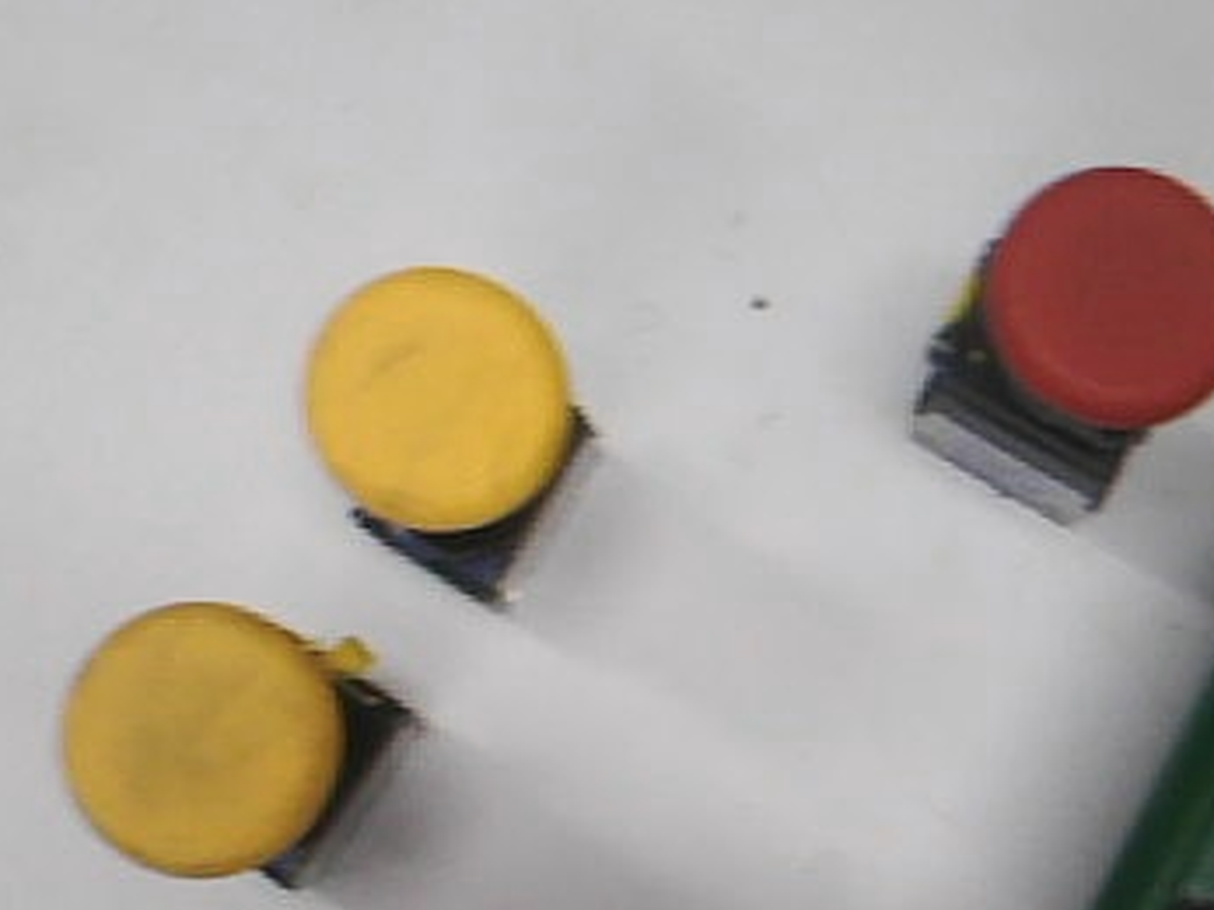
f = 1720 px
Q1. To find the red button seen at (1114,295) in the image after spotting the yellow button seen at (439,397), should I look right or left?
A1. right

Q2. In a horizontally flipped copy of this photo, which side of the yellow button seen at (439,397) would the red button seen at (1114,295) be on: left or right?
A2. left

